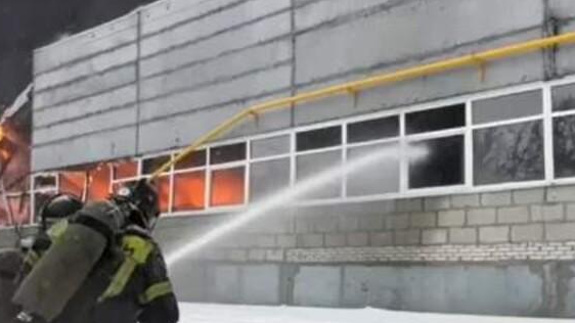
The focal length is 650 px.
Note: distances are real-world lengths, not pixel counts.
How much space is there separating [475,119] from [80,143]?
1121cm

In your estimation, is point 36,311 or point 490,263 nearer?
point 36,311

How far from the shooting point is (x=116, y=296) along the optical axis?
3504 mm

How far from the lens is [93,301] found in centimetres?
348

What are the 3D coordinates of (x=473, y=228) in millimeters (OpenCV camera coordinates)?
(2884, 1033, 9872)

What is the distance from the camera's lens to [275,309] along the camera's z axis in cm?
1141

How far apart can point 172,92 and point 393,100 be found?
241 inches

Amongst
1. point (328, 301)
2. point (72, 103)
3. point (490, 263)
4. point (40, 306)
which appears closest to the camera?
point (40, 306)

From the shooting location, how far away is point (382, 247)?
10.9 meters

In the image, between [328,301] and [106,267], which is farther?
[328,301]

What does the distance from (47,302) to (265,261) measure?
9438 millimetres

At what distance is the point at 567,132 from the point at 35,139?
15037mm

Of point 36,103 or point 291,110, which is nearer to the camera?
point 291,110

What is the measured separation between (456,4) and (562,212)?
397 cm

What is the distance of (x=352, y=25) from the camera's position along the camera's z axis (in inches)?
486

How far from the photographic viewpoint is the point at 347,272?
36.9 feet

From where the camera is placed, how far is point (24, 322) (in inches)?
135

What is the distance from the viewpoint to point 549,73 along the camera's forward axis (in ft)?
31.6

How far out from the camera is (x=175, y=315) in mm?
3555

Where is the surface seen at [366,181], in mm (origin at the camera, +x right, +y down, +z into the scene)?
(1413, 358, 11496)

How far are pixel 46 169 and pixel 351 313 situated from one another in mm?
11804

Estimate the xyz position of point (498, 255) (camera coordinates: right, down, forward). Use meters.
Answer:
(3.18, 1.40, 9.49)

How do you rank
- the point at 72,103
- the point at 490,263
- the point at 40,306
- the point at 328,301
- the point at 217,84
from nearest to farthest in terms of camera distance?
the point at 40,306 < the point at 490,263 < the point at 328,301 < the point at 217,84 < the point at 72,103
